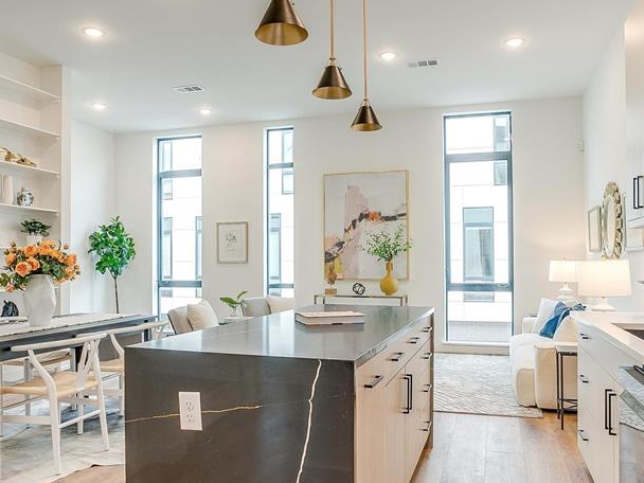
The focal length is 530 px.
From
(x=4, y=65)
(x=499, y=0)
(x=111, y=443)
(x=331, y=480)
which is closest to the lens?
(x=331, y=480)

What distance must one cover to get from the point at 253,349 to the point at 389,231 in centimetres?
560

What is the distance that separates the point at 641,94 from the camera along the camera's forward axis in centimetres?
266

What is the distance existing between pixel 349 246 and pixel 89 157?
4087 millimetres

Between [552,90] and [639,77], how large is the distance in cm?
402

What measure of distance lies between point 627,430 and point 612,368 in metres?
0.60

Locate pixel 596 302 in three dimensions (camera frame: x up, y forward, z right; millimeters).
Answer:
(-648, 5503, 2897)

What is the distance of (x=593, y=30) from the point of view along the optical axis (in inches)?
186

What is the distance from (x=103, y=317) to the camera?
4152 mm

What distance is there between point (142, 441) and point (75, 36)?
4403mm

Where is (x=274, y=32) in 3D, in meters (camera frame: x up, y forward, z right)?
(0.84, 2.22, -0.19)

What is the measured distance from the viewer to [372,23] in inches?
184

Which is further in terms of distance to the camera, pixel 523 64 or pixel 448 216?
pixel 448 216

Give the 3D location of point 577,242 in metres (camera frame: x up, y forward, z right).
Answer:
(-0.02, 6.53, 3.17)

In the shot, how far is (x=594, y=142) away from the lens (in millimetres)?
5796

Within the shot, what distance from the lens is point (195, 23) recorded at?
185 inches

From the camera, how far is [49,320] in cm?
360

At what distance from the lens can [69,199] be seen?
569cm

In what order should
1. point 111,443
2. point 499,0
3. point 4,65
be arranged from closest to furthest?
point 111,443 → point 499,0 → point 4,65

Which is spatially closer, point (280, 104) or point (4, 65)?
point (4, 65)

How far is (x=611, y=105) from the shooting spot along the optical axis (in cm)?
493

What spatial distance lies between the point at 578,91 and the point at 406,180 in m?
2.31
